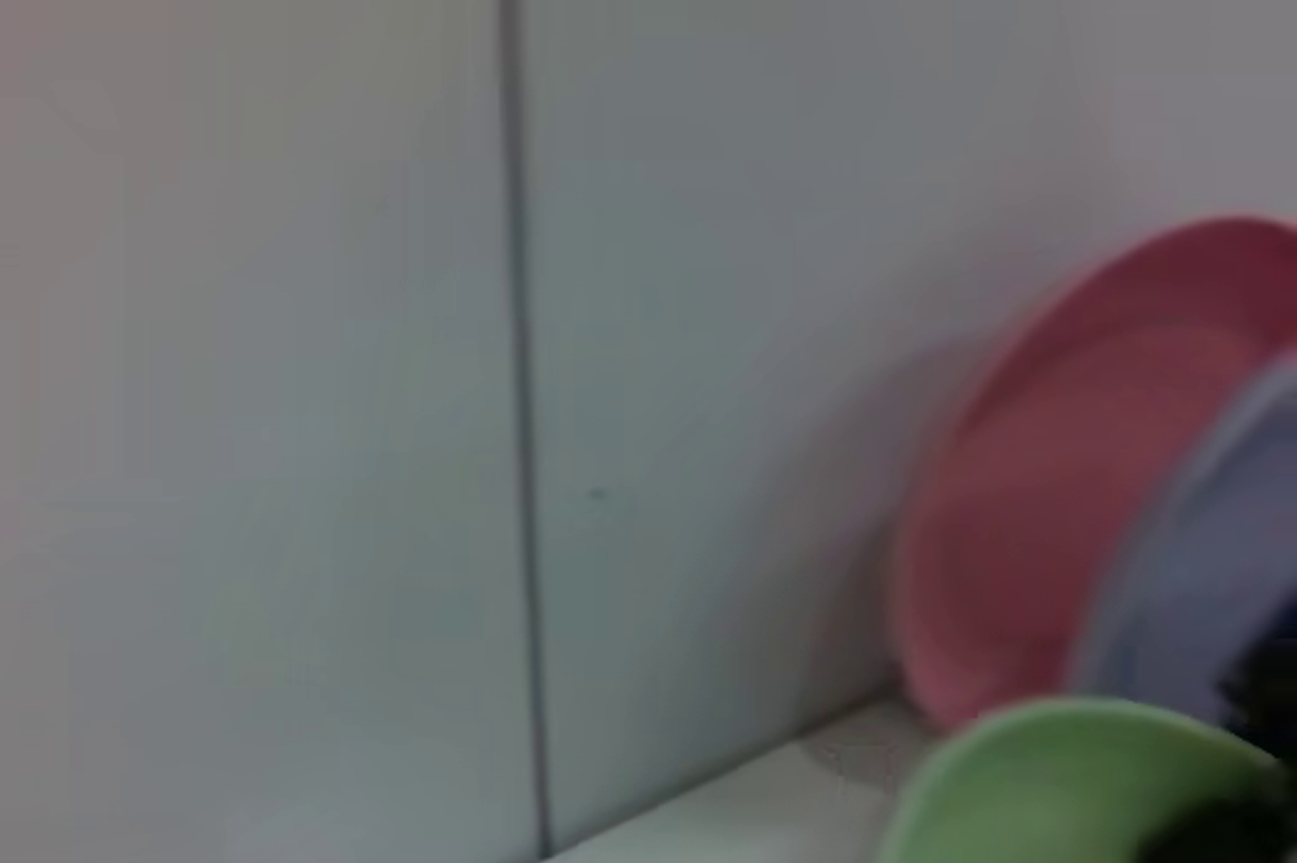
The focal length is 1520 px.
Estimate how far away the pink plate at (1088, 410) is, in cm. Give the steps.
Physical size ≈ 17.7 cm
Edge pixels: (911, 692), (1236, 220)
Size in pixels = √((1236 − 911)² + (692 − 220)²) = 573 px
Depth = focal length × physical size / size in pixels = 1520 × 17.7 / 573 = 47.0 cm
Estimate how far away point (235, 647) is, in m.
0.421
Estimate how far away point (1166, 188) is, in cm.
56.5
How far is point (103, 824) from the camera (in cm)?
42.4
